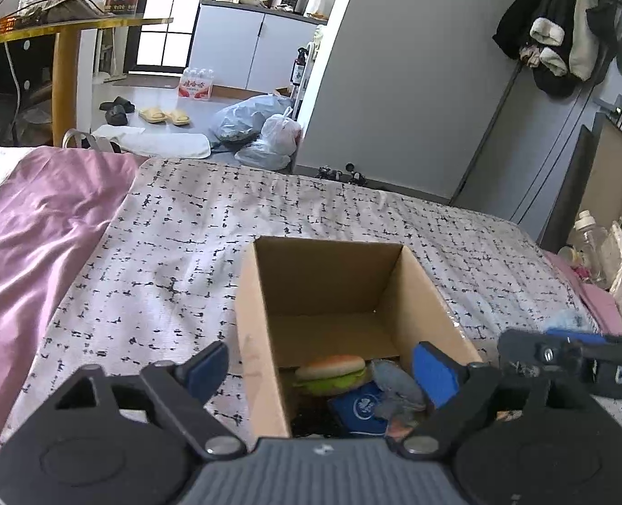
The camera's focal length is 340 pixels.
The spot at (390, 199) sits 65.7 cm from the camera.
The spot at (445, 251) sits 58.0 cm from the camera.
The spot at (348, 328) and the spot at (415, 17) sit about 145.2 cm from each other.
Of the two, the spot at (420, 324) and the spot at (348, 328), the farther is the spot at (348, 328).
